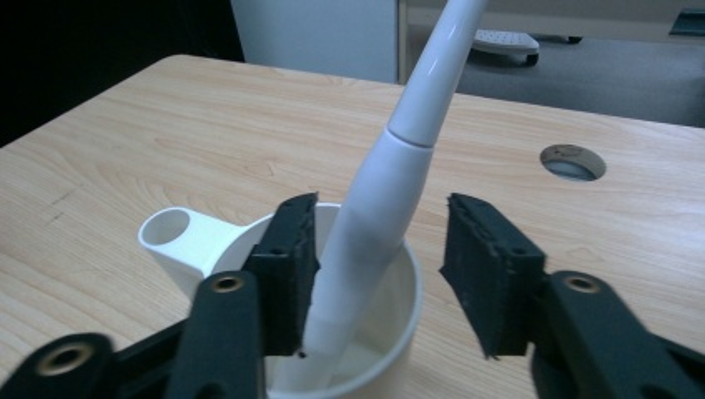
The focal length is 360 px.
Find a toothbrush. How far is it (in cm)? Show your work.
Pixel: (363, 245)
Edges: (353, 183), (414, 210)
Apparent size = sqrt((414 - 353)^2 + (210 - 183)^2) = 67 px
Physical size ≈ 2.2 cm
Distance = focal length * physical size / apparent size = 360 * 2.2 / 67 = 11.8 cm
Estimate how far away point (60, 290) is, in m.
0.250
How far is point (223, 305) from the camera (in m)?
0.062
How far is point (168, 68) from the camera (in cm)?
50.9
